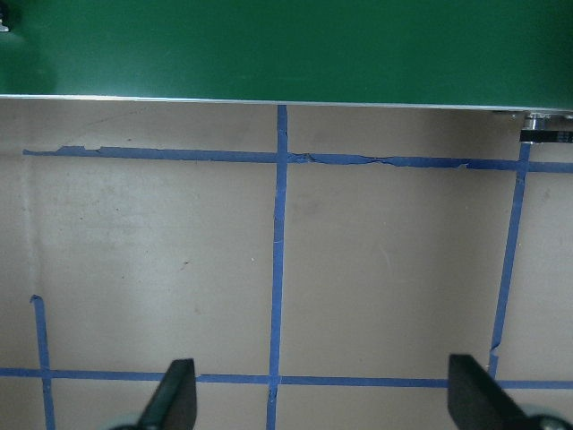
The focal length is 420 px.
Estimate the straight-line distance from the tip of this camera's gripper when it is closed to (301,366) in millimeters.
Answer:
312

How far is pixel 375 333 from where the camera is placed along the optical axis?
0.447 metres

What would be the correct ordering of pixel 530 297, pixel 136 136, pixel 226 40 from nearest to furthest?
pixel 226 40
pixel 136 136
pixel 530 297

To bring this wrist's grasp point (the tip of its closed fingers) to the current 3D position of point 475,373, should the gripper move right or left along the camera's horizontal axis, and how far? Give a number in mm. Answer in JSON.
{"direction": "right", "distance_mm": 46}

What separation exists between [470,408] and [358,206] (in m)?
0.299

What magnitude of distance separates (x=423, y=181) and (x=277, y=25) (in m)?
0.204

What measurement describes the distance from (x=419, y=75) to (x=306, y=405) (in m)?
0.359

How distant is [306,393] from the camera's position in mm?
460

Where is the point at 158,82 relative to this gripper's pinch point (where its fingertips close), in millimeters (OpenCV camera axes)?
(-112, -160, 161)

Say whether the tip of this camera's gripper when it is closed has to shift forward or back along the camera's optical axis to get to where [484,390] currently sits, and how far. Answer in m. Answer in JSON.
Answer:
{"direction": "back", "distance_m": 0.041}

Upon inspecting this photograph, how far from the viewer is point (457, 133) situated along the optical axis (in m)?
0.404

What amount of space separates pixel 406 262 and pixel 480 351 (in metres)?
0.134

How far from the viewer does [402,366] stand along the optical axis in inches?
17.91

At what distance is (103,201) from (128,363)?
0.586ft

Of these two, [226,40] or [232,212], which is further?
[232,212]

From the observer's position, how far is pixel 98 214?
41.7 centimetres

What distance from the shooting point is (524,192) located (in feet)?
1.368

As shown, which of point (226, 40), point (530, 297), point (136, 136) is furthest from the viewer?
point (530, 297)

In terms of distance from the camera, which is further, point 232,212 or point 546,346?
point 546,346

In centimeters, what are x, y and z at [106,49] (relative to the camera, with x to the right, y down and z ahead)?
(-13.9, -12.6, 31.8)

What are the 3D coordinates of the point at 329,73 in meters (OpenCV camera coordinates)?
(0.032, -0.109, 0.321)

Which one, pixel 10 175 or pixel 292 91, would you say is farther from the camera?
pixel 10 175

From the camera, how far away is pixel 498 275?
43.5cm

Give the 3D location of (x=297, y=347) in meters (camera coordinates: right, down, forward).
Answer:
(0.010, 0.142, 0.449)

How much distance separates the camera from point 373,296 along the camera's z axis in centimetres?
43.8

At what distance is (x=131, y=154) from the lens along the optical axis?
1.328ft

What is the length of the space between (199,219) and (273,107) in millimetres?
133
